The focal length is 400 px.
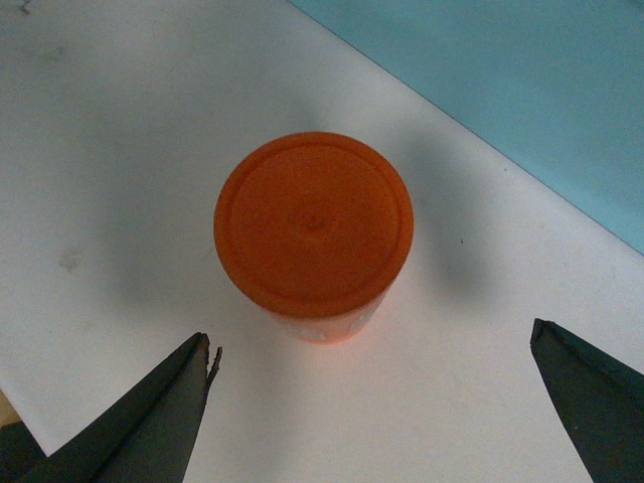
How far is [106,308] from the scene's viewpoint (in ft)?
0.54

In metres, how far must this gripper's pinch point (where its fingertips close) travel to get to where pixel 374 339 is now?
0.06

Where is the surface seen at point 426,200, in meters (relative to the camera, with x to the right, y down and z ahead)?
(0.047, -0.021, 0.180)

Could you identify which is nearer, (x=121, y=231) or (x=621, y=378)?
(x=621, y=378)

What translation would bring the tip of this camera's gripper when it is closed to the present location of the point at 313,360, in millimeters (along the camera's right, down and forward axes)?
(-11, 23, 59)

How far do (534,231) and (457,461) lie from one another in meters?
0.10

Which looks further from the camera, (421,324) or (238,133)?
(238,133)

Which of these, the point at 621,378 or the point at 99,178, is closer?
the point at 621,378

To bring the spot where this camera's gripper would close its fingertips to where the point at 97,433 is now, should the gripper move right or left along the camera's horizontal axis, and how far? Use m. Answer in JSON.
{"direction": "left", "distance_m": 0.046}

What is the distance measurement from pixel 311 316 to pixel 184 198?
11.7 cm

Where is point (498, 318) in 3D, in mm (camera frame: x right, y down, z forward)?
(72, 30, 163)

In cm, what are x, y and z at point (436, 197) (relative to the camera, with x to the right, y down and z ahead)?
(5.1, -2.2, 18.1)

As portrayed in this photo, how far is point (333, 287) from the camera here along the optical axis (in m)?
0.09

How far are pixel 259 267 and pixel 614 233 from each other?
162mm

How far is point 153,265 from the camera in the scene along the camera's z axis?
170 mm

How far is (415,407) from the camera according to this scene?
0.503 feet

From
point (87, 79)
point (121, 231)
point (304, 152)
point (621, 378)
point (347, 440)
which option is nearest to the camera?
point (621, 378)

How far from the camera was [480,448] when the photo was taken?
0.15 metres

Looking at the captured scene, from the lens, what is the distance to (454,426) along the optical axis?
0.496 feet

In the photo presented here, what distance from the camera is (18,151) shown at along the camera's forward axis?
188 millimetres

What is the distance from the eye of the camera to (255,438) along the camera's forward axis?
0.15 metres

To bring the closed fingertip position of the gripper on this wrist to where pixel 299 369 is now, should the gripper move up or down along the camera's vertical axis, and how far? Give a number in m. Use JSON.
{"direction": "down", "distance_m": 0.026}

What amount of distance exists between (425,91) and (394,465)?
0.16 m

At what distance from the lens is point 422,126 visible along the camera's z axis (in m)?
0.19

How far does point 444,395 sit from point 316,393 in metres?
0.05

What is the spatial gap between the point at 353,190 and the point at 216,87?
0.456 feet

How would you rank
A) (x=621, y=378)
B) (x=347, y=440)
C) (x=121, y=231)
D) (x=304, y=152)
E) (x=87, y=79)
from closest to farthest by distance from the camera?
(x=621, y=378)
(x=304, y=152)
(x=347, y=440)
(x=121, y=231)
(x=87, y=79)
